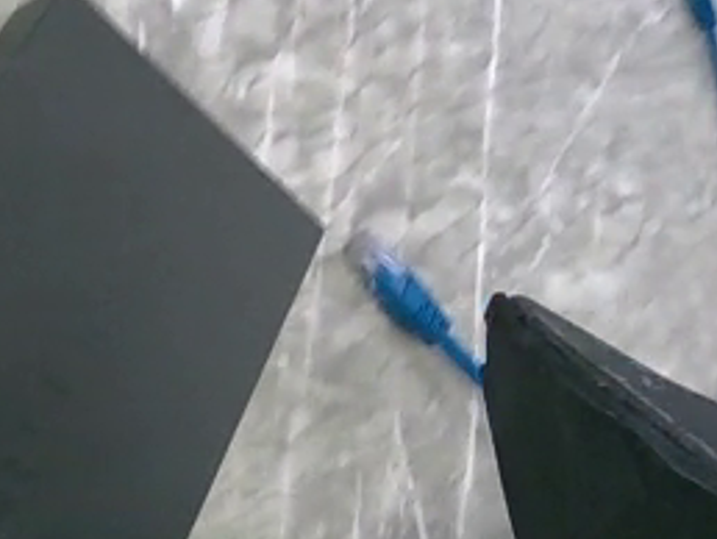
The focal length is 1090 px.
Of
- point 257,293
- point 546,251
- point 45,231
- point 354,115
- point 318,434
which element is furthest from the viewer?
point 546,251

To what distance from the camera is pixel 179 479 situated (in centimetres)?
25.8

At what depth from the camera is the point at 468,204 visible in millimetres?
391

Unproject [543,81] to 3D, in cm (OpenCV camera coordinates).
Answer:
(7.1, -7.4, 43.3)

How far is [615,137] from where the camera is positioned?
0.468m

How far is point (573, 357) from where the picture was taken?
0.121 metres

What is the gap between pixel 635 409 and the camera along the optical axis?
0.346ft

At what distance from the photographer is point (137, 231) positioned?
254 mm

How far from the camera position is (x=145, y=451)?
251 millimetres

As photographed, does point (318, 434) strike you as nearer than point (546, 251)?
Yes

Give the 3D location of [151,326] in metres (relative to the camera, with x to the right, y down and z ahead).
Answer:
(-0.049, 0.013, 0.255)

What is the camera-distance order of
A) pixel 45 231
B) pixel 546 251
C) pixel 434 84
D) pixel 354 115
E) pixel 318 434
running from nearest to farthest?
pixel 45 231, pixel 318 434, pixel 354 115, pixel 434 84, pixel 546 251

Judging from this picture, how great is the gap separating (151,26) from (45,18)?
0.056 metres

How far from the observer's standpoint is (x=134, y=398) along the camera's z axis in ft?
0.820

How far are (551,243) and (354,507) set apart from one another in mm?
143

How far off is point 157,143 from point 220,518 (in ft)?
0.345

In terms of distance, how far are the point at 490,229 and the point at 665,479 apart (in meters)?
0.306

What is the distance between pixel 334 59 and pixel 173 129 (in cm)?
9.7

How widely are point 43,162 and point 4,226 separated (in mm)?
18

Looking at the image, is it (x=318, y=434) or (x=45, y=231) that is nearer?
(x=45, y=231)

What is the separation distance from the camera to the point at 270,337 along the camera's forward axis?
0.927 ft

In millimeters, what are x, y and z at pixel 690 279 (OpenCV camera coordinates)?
(143, 3, 499)

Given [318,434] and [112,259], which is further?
[318,434]
